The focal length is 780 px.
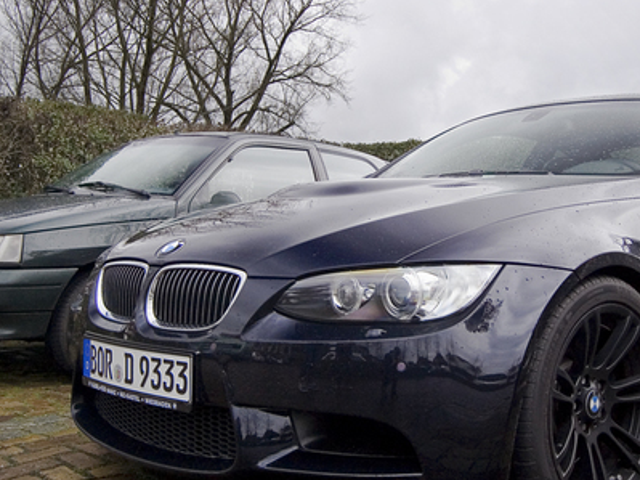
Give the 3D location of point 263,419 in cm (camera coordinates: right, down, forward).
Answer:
(-15, 48, 215)

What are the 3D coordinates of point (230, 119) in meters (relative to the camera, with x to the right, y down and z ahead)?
(-2.94, -3.96, 25.88)

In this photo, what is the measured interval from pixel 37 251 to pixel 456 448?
3198mm

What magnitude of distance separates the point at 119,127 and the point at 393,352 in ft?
21.5

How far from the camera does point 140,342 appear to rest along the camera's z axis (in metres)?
2.47

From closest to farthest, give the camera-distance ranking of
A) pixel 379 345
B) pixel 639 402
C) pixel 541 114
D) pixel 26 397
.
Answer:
pixel 379 345 < pixel 639 402 < pixel 541 114 < pixel 26 397

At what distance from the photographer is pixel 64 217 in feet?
15.4

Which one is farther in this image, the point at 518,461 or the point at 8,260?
the point at 8,260

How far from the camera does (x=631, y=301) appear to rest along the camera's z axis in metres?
2.42

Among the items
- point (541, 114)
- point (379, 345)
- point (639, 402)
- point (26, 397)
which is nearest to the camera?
point (379, 345)

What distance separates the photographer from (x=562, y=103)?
145 inches

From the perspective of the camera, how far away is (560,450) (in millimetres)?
2253

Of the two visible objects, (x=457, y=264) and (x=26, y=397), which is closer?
(x=457, y=264)

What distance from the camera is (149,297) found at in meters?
2.54

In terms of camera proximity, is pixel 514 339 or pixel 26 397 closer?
pixel 514 339

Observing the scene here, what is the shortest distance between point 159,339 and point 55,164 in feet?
18.1

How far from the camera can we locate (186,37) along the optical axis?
2343 cm

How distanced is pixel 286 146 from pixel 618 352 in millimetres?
3733

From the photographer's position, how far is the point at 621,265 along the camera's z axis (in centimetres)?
244

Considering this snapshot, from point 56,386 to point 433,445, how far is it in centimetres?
317

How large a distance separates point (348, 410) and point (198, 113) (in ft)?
78.6

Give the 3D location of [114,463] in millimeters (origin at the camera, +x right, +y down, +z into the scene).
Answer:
(-797, 868, 3146)

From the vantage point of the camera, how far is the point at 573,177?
9.37 feet
